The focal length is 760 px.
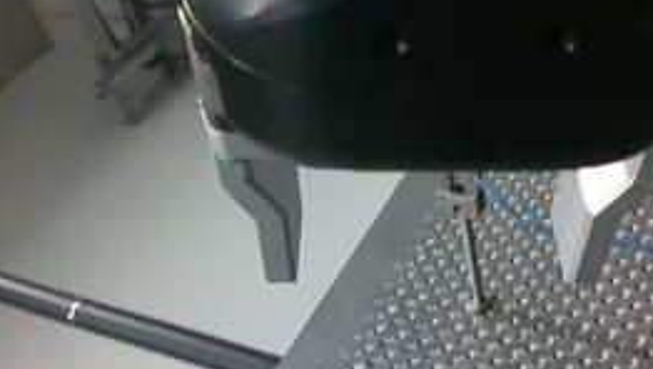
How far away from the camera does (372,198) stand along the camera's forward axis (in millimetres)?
1797

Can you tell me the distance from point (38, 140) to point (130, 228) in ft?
2.105

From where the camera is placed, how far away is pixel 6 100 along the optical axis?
2677 mm

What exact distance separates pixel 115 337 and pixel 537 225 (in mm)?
404

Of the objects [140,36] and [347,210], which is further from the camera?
[140,36]

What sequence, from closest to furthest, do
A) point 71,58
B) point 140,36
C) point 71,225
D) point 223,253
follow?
1. point 223,253
2. point 71,225
3. point 140,36
4. point 71,58

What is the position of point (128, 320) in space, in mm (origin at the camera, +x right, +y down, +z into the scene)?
(-186, 128, 721)

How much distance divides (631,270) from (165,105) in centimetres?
195.5

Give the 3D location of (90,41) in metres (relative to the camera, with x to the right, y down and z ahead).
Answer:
(-0.662, -0.403, 2.214)

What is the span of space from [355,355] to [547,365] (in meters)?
0.147

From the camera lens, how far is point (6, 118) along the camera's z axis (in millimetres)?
2584

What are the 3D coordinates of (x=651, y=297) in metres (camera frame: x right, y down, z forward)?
(0.245, 0.085, 0.556)

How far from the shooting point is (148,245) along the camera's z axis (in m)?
1.894

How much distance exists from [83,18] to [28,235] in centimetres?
61.7

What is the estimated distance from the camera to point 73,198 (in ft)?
6.980

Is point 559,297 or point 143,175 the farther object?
point 143,175

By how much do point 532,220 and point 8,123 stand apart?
2264 mm

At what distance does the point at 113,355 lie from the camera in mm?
1656

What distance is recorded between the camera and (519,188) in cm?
68.6

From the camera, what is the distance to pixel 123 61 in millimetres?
2234

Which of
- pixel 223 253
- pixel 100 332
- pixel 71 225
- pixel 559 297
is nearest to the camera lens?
pixel 559 297

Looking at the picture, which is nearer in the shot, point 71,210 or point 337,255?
point 337,255

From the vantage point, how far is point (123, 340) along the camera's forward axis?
0.722m
